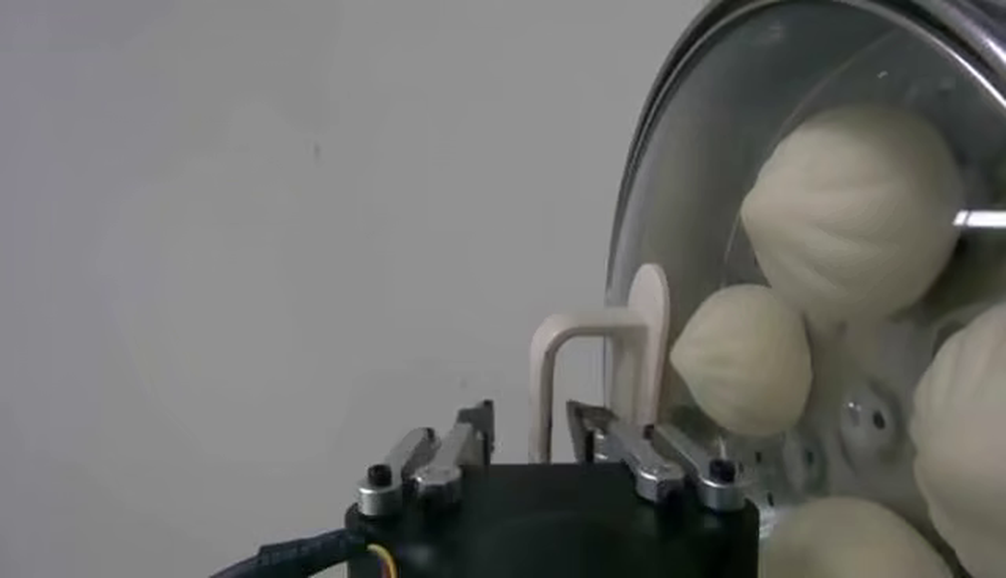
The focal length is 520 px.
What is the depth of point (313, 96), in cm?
47.0
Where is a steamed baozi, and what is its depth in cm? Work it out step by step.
Location: (851, 208)
Edges: (774, 150), (939, 271)
Size in the image = √((939 - 774)² + (271 - 150)²) = 205 px
Physical size ≈ 6.4 cm
Depth = focal length × physical size / size in the image = 520 × 6.4 / 205 = 16.2 cm
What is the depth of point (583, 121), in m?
0.474
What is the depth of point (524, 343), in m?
0.505
